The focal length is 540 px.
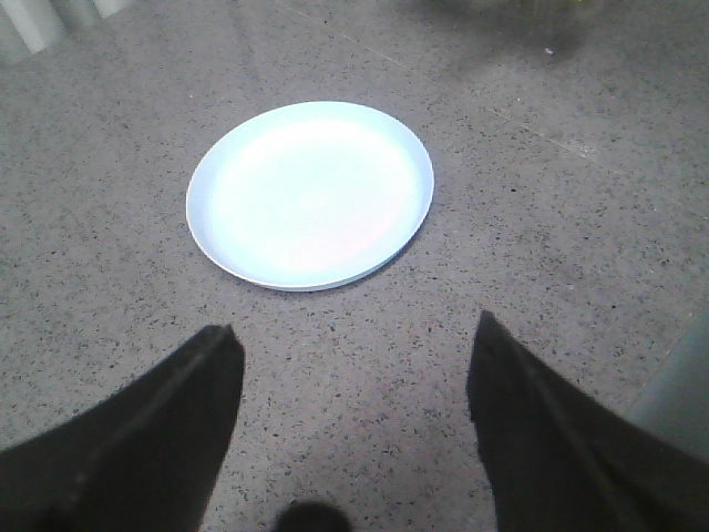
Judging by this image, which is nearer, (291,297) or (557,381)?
(557,381)

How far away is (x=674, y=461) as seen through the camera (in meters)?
0.07

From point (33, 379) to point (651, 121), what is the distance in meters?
0.48

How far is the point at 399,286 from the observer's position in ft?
1.19

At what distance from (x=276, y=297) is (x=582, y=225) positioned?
21.6cm

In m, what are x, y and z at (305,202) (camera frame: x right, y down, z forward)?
(-0.038, -0.030, 0.413)

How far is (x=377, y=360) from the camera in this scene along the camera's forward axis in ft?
1.09

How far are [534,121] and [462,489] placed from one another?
29.2 centimetres

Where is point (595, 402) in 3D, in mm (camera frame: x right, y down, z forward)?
(38, 26, 87)

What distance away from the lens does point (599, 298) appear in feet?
1.12

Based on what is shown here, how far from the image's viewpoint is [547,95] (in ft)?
1.51

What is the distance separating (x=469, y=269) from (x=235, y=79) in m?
0.30

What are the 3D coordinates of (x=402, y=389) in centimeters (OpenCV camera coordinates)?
(2.8, 8.7, 32.0)

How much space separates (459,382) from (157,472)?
0.26m

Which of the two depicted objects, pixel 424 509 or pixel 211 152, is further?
pixel 211 152

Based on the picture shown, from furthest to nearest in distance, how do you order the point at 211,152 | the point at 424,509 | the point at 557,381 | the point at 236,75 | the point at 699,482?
the point at 236,75
the point at 211,152
the point at 424,509
the point at 557,381
the point at 699,482

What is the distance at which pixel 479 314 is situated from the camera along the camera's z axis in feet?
1.13

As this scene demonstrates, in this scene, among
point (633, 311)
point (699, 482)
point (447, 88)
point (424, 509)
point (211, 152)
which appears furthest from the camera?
point (447, 88)

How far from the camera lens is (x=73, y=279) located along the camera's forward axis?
15.55 inches

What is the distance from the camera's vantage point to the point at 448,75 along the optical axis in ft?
1.62

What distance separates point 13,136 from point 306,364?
0.38 m

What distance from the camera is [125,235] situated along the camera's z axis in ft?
1.36

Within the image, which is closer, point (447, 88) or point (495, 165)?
point (495, 165)
